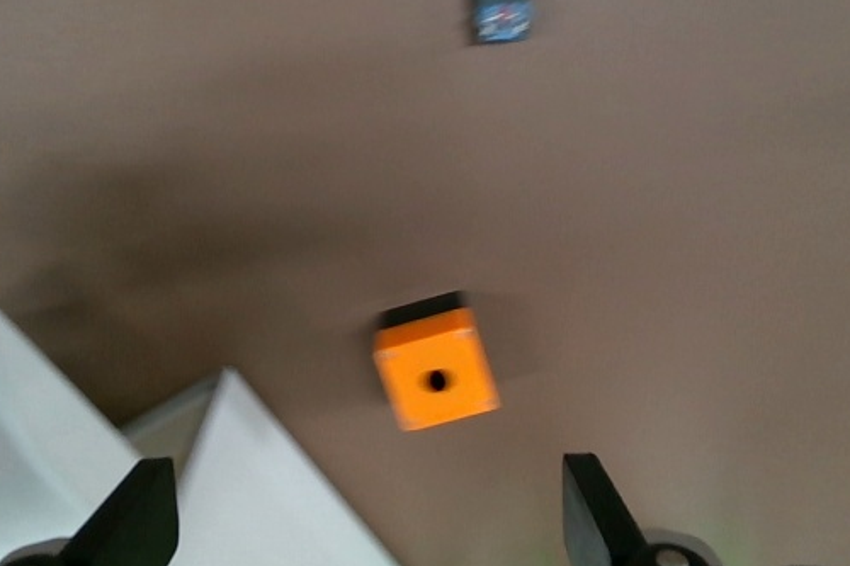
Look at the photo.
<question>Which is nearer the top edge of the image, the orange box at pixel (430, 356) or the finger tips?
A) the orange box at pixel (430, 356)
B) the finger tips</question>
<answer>A) the orange box at pixel (430, 356)</answer>
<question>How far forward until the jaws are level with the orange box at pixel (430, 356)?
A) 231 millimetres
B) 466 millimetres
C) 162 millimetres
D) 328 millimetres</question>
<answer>D) 328 millimetres</answer>
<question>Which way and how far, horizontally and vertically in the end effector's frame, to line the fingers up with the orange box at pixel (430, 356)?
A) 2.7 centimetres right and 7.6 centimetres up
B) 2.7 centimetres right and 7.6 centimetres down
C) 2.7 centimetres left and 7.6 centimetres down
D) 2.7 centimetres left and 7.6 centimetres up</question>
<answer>B) 2.7 centimetres right and 7.6 centimetres down</answer>
